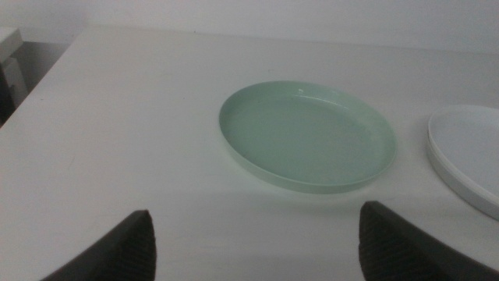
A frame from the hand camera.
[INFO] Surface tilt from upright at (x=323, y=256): 90 degrees
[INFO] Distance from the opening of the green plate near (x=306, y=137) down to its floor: 14 mm
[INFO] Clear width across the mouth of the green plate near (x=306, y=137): 179 mm
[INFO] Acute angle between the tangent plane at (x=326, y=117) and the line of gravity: 90 degrees
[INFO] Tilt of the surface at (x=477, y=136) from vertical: 89 degrees
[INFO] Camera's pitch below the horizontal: 37 degrees
